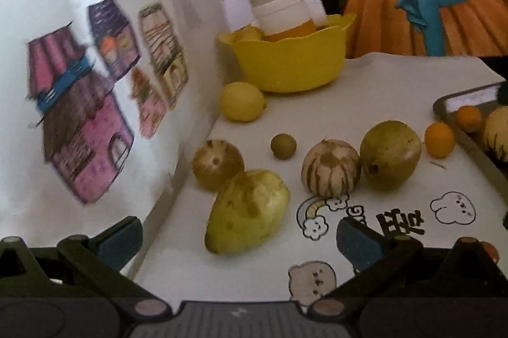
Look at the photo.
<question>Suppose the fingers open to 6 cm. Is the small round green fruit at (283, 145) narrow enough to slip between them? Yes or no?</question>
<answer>yes</answer>
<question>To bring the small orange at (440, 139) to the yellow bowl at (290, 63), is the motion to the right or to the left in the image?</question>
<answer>left</answer>
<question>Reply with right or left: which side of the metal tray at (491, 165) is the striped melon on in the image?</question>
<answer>left</answer>
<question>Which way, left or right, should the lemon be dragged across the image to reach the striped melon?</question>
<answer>right</answer>
